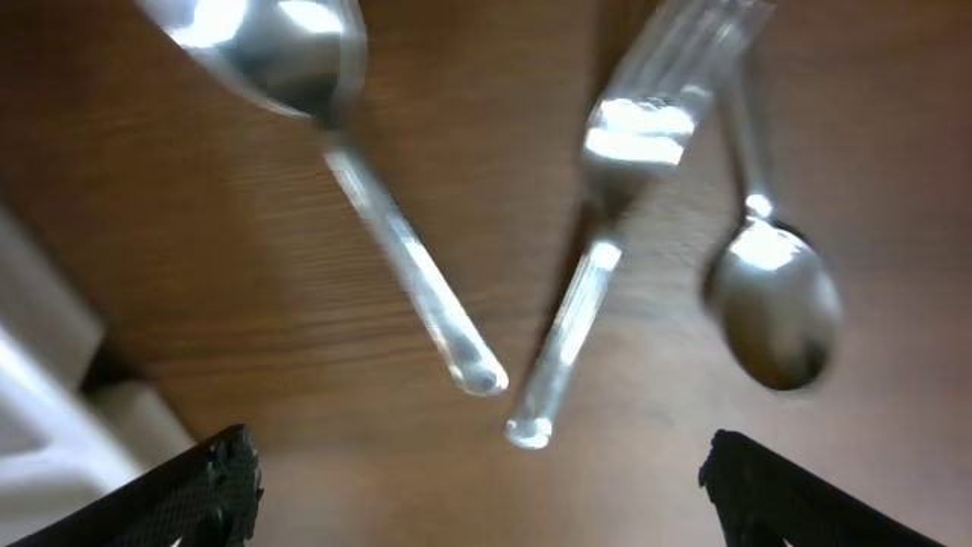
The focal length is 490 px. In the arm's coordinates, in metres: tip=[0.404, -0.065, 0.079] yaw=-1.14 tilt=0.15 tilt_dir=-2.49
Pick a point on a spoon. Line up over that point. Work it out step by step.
Spoon: at (289, 55)
Spot straight below the gripper: (473, 230)
Offset right in the picture ≈ -0.052 m
Offset up in the picture ≈ 0.057 m
Picture right, in the arm's axes = (cos(yaw), sin(yaw)) = (cos(-1.14), sin(-1.14)) = (0.418, -0.909)
Picture up, in the arm's axes = (-sin(yaw), cos(yaw)) = (0.909, 0.418)
Move = offset right × picture right + offset up × picture up = -0.052 × (0.418, -0.909) + 0.057 × (0.909, 0.418) = (0.030, 0.071) m
Target = tip + move = (0.404, -0.065) + (0.030, 0.071) = (0.434, 0.006) m
Distance to move = √(0.030² + 0.071²) = 0.077 m
Already lined up (within 0.02 m)? 0.077 ≥ 0.02, so no
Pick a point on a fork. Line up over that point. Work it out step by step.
Fork: at (631, 137)
Spot straight below the gripper: (473, 230)
Offset right in the picture ≈ 0.048 m
Offset up in the picture ≈ 0.033 m
Picture right, in the arm's axes = (cos(yaw), sin(yaw)) = (cos(-1.14), sin(-1.14)) = (0.418, -0.909)
Picture up, in the arm's axes = (-sin(yaw), cos(yaw)) = (0.909, 0.418)
Move = offset right × picture right + offset up × picture up = 0.048 × (0.418, -0.909) + 0.033 × (0.909, 0.418) = (0.050, -0.030) m
Target = tip + move = (0.404, -0.065) + (0.050, -0.030) = (0.454, -0.095) m
Distance to move = √(0.050² + (-0.030)²) = 0.058 m
Already lined up (within 0.02 m)? 0.058 ≥ 0.02, so no
